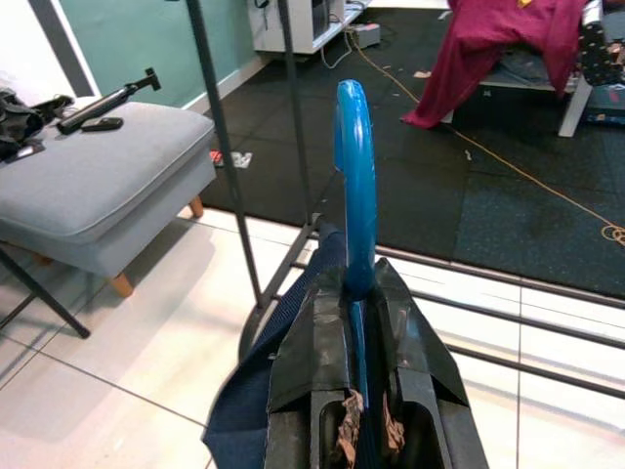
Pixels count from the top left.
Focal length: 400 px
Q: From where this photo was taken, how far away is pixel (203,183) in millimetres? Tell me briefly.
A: Somewhere near 1184 millimeters.
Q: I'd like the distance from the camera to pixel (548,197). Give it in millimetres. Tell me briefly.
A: About 1256 millimeters.
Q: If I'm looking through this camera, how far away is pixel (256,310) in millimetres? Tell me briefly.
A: 857 millimeters or so.
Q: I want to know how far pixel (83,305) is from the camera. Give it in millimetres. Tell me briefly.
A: Depth: 1074 millimeters.
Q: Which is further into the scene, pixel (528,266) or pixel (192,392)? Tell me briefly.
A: Pixel (528,266).
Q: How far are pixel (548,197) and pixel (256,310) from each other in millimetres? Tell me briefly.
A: The distance is about 1000 millimeters.
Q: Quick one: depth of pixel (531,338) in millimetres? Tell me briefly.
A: Its depth is about 901 millimeters.
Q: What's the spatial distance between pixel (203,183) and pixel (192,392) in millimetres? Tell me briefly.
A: Close to 592 millimeters.
